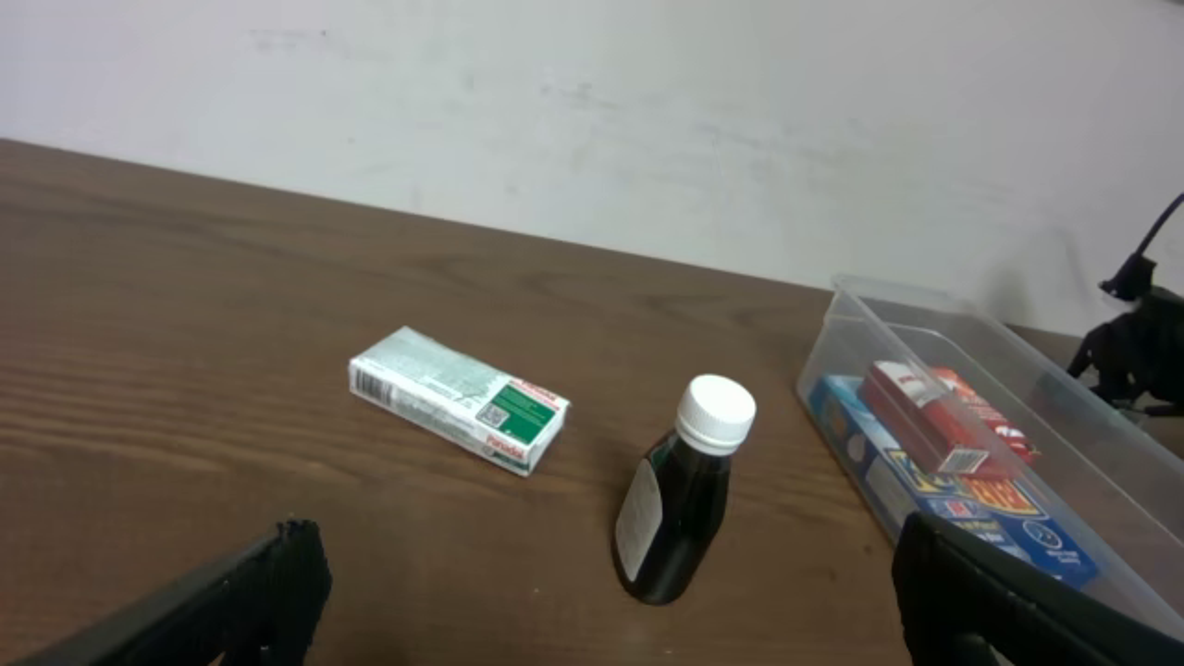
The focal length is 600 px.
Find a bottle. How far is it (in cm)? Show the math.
Position in the image: (683, 498)
Edge pixels: (636, 469), (726, 507)
Apparent span = √((726 − 636)² + (507 − 469)²) = 98 px
Physical span ≈ 4.4 cm
Distance = focal length × physical span ÷ apparent span = 600 × 4.4 ÷ 98 = 26.9 cm
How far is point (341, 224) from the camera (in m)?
0.540
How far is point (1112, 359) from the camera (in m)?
0.523
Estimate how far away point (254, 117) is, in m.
0.527
